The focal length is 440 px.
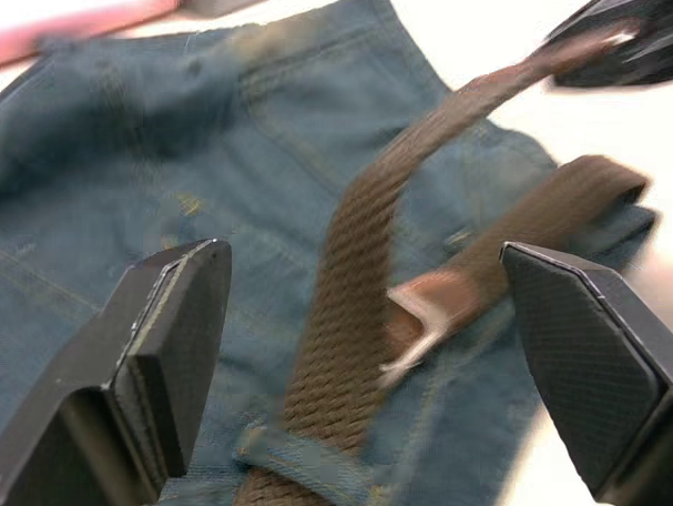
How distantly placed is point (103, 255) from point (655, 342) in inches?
8.84

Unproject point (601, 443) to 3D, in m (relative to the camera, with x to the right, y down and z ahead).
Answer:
(0.042, 0.030, 0.068)

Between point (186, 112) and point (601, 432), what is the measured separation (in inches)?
10.08

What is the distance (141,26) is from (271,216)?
0.293 metres

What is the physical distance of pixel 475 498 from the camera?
148 mm

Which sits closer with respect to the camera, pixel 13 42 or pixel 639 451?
pixel 639 451

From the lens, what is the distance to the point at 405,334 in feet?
0.566

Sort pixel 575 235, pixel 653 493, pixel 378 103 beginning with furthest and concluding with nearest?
pixel 378 103 > pixel 575 235 > pixel 653 493

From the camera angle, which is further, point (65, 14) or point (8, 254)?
point (65, 14)

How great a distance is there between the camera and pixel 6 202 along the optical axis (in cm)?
21.9

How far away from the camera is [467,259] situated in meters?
0.204

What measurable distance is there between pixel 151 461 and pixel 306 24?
1.150 ft

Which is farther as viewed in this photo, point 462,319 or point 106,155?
point 106,155

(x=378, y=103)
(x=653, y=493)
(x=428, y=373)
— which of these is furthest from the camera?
(x=378, y=103)

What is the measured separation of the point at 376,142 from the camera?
0.290 metres

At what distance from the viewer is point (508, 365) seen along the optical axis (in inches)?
6.91

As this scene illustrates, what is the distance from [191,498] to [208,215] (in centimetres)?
14.0

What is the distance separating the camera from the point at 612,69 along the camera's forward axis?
14.7 cm

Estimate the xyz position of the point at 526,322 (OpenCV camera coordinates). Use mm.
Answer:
(41, 15, 93)

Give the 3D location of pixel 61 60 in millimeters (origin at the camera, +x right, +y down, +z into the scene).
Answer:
(-145, -101, 227)

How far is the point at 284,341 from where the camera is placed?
0.603ft

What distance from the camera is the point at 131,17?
0.395 meters

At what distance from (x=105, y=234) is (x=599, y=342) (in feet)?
0.743
